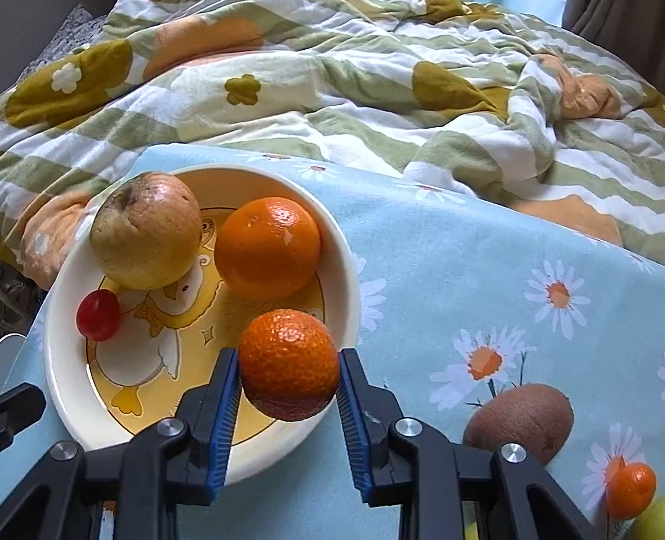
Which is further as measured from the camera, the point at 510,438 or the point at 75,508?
the point at 510,438

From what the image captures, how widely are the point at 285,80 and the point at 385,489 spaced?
0.623 metres

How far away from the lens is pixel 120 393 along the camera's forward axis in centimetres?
18.2

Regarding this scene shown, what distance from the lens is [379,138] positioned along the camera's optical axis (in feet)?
1.668

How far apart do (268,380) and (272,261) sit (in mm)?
88

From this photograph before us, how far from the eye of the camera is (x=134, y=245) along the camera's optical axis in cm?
16.4

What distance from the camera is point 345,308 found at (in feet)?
0.579

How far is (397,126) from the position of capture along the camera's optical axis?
1.765 feet

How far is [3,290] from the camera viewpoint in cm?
76.8

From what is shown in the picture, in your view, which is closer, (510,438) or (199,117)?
(510,438)

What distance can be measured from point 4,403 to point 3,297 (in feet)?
3.692

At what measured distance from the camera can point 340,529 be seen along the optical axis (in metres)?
0.153

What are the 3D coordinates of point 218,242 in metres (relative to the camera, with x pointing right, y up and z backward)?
(-0.061, 0.015, -0.184)

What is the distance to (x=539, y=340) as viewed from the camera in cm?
19.4

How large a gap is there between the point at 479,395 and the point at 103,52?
86.1 centimetres

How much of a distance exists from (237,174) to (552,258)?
22.5cm

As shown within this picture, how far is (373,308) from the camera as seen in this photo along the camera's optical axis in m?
0.210

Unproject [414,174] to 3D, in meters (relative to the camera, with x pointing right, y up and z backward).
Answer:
(0.098, 0.111, -0.403)

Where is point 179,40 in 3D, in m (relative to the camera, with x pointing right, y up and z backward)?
(-0.302, 0.482, -0.576)

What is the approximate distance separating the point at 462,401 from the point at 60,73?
899mm

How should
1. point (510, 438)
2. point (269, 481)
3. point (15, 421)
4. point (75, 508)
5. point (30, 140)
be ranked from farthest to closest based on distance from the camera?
point (30, 140)
point (269, 481)
point (510, 438)
point (15, 421)
point (75, 508)

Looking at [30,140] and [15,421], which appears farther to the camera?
[30,140]

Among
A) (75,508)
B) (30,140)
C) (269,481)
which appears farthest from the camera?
(30,140)
